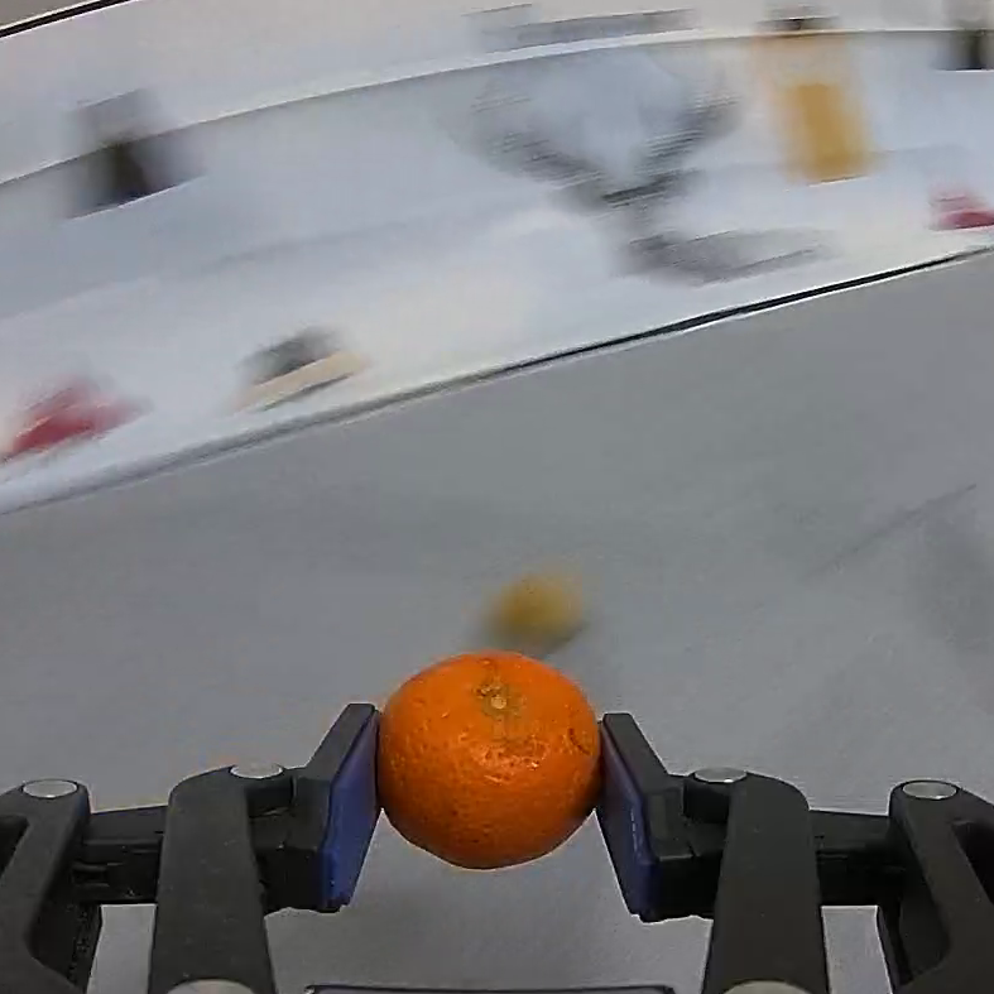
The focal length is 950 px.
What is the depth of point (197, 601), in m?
0.364
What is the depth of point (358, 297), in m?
0.540
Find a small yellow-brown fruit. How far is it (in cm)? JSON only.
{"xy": [537, 606], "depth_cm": 32.8}
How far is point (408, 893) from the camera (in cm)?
25.1
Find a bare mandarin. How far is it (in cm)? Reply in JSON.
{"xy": [490, 758], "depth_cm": 12.4}
